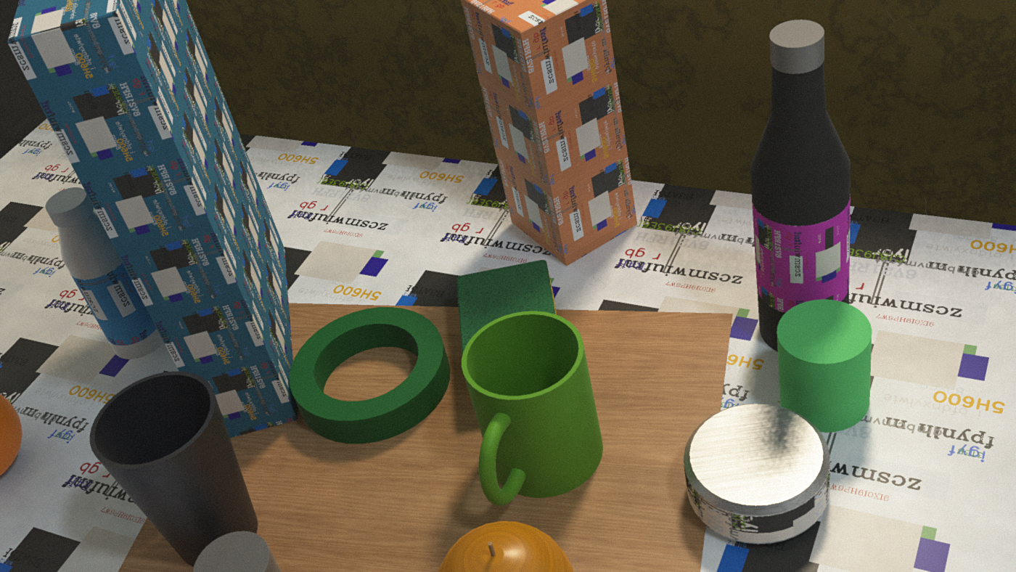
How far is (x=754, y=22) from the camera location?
3.309ft

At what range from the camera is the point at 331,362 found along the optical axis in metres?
0.864

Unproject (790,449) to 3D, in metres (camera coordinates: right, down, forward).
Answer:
(0.166, 0.096, 0.695)

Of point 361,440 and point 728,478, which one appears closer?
point 728,478

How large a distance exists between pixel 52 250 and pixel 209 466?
44.7cm

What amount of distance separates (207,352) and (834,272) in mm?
411

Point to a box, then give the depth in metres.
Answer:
(169, 189), 0.699 metres

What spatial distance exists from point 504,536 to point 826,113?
309mm

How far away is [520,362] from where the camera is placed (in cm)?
76.7

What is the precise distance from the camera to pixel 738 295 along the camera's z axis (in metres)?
0.853

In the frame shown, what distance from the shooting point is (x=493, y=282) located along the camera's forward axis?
85.6 centimetres

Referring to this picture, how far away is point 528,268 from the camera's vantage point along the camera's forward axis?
0.861m

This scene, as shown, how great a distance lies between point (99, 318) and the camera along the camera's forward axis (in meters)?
0.897

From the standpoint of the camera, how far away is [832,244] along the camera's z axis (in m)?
0.736

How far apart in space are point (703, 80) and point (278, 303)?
1.450 ft

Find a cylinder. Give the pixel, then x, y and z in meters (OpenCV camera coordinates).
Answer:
[825,363], at (0.189, 0.046, 0.706)

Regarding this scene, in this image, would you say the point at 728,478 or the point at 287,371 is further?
the point at 287,371

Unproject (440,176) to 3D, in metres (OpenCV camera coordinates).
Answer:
(-0.059, -0.096, 1.031)

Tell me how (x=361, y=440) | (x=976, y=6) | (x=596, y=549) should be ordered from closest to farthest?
(x=596, y=549)
(x=361, y=440)
(x=976, y=6)
